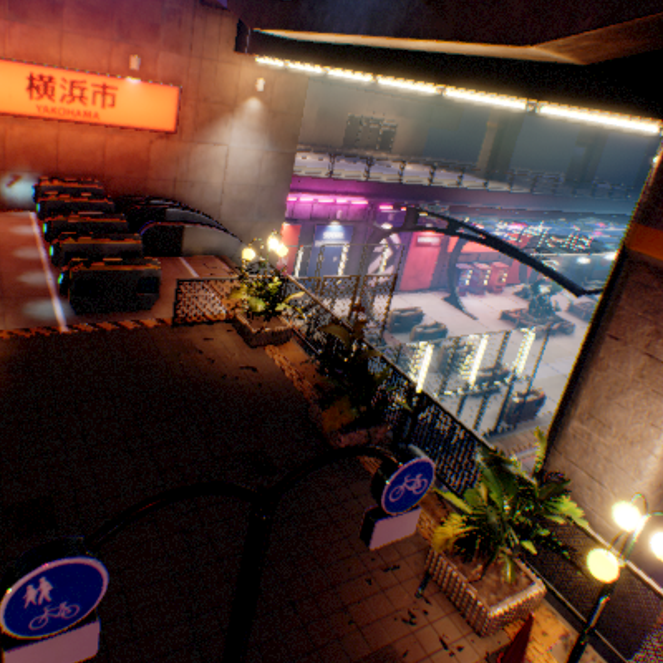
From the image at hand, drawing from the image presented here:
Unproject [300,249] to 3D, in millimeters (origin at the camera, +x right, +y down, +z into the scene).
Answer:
(-1439, -3861, 23901)

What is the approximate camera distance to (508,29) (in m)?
7.16

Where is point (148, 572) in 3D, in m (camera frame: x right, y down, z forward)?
(-2.22, 2.83, 6.78)

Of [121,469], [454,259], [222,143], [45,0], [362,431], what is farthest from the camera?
[454,259]

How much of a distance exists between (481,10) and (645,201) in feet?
12.1

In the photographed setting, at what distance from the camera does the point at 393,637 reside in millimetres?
6811

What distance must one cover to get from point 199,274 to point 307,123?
122ft

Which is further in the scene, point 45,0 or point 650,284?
point 45,0

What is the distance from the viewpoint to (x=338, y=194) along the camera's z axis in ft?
93.5

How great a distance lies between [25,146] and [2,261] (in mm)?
5101

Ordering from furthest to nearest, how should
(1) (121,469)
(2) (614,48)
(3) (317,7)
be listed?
(3) (317,7) → (1) (121,469) → (2) (614,48)

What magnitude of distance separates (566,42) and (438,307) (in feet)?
90.2

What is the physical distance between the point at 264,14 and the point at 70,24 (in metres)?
6.73

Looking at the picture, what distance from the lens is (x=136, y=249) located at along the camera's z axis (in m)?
13.4

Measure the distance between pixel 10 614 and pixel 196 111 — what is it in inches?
717

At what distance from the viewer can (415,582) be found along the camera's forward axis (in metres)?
7.54

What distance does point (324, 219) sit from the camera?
28.7m

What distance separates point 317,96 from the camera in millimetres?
46877

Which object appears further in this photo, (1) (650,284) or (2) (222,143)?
(2) (222,143)

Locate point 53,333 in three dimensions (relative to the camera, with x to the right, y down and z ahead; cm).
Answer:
(-573, 0, 1080)

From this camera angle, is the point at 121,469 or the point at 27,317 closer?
the point at 121,469

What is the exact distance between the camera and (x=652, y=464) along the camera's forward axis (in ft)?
23.6

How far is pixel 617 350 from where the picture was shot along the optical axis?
729cm
